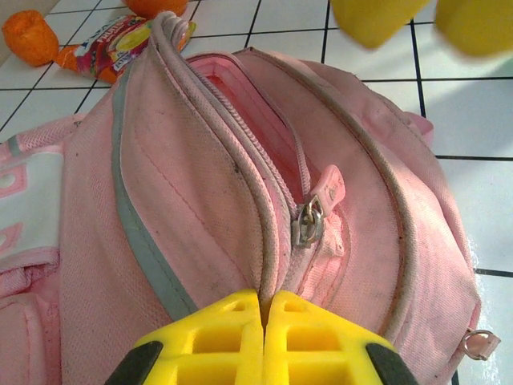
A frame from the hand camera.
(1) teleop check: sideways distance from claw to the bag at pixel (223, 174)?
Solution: Left: 0.4 inches
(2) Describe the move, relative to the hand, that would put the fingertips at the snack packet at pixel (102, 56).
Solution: Left: 7.8 inches, up: 2.0 inches, forward: 14.4 inches
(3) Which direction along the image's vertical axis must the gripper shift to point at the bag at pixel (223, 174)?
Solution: Up
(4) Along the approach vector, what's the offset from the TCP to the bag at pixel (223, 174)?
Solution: 0.7 inches
